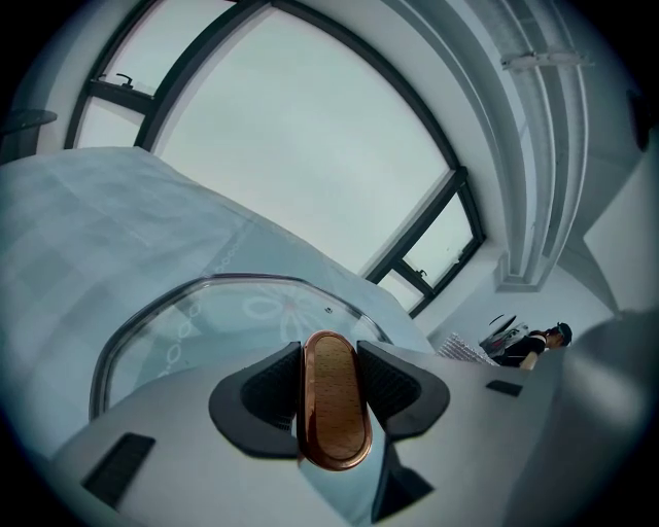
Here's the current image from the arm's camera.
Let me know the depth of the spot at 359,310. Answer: Approximately 0.413 meters.
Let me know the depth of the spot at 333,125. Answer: Approximately 0.633 meters.
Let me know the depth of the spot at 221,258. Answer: Approximately 0.228 meters.
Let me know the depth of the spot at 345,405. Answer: Approximately 0.070 meters.
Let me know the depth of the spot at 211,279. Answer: Approximately 0.184 meters.
